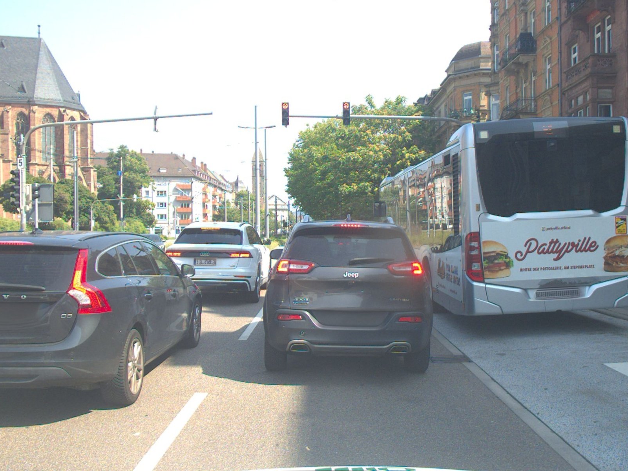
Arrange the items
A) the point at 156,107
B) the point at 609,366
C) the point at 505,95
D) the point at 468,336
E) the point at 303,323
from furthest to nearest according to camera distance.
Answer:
the point at 505,95 > the point at 156,107 > the point at 468,336 > the point at 609,366 > the point at 303,323

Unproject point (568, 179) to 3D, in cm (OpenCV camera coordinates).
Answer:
(352, -75, 869)

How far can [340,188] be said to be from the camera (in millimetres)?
61762

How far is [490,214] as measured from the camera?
8684 mm

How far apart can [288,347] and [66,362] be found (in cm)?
216

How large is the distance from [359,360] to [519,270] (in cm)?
299

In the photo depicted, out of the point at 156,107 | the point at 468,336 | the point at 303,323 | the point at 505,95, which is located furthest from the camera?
the point at 505,95

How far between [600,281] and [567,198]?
1.21 m

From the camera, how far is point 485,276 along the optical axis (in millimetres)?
8785

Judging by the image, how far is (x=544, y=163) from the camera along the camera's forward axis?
28.5ft

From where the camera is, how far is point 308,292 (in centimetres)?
632

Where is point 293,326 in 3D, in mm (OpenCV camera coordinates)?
(-205, 855, 6274)

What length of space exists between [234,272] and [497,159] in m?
6.00

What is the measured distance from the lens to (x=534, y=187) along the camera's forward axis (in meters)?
8.64

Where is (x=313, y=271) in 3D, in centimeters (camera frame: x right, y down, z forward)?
(-1, 34, 638)

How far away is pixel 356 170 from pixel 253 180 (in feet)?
58.2

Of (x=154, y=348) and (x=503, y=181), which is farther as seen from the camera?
(x=503, y=181)

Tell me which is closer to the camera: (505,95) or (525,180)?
(525,180)

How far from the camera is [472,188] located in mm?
8717

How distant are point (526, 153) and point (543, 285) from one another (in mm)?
1762

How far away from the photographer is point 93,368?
16.4 ft

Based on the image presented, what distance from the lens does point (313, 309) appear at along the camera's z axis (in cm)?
638

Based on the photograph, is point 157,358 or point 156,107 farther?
point 156,107
